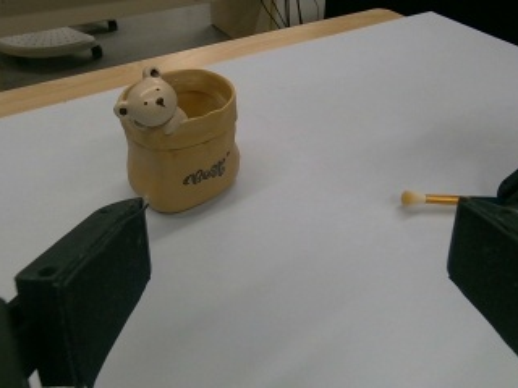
Whats the length of the cup
Answer:
10.2 cm.
Give me the depth of the cup.
Answer:
22.2 cm.
Set the gripper width for the cup: how wide is it?
Answer:
7.2 cm.
